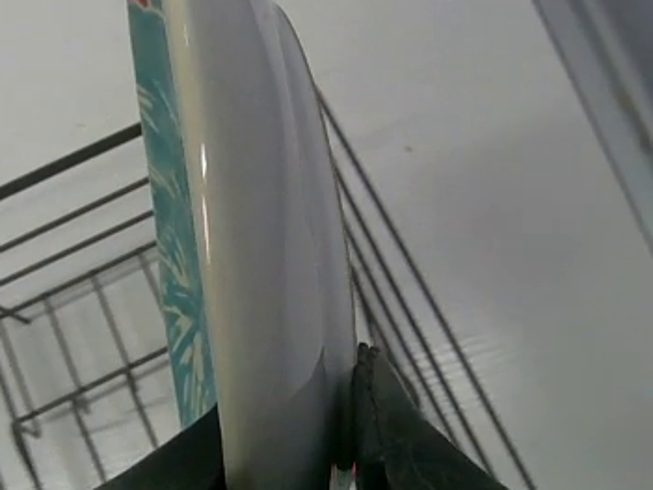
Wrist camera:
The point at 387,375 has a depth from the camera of 12.6 cm.
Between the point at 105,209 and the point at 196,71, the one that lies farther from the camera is the point at 105,209.
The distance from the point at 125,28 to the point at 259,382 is 45.6 cm.
